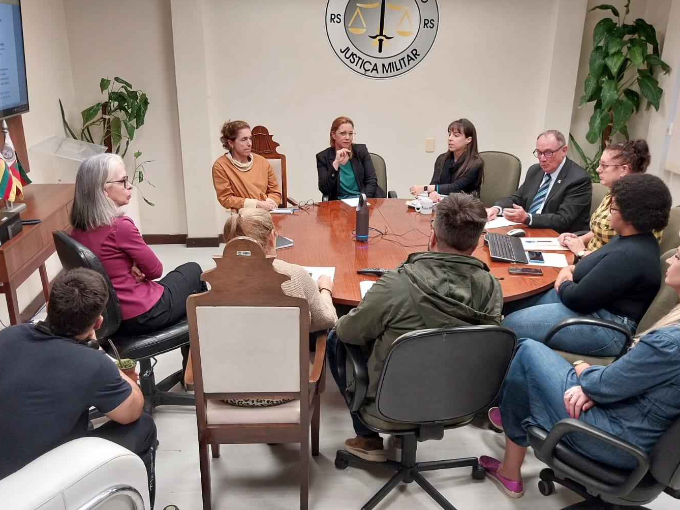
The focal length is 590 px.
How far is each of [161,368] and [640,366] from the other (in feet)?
8.16

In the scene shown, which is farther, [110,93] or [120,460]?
[110,93]

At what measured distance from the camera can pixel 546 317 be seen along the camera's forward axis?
2.61 meters

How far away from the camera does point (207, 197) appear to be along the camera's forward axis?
517cm

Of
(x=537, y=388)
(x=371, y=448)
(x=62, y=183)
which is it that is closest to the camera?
(x=537, y=388)

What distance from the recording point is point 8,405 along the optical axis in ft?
5.10

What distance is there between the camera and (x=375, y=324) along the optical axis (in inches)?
79.3

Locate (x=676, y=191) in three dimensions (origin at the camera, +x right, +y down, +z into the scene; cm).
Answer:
(270, -50, 475)

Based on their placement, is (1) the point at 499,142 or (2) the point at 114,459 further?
(1) the point at 499,142

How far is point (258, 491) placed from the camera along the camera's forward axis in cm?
236

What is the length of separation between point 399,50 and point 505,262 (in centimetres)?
288

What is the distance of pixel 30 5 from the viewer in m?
4.16

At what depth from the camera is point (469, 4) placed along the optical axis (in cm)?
511

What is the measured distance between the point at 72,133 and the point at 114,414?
3.69 meters

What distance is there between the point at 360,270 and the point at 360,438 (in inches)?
29.8

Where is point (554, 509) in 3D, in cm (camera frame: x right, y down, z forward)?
(85, 100, 230)

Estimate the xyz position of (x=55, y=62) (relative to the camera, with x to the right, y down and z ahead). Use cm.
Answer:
(-221, -149, 458)

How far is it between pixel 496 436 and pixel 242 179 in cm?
227

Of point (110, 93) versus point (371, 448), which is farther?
point (110, 93)

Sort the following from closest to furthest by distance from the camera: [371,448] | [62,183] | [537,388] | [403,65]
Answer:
[537,388] < [371,448] < [62,183] < [403,65]

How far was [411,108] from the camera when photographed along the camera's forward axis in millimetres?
5322

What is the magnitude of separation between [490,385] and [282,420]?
2.46 ft

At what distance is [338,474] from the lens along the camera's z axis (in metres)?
2.47
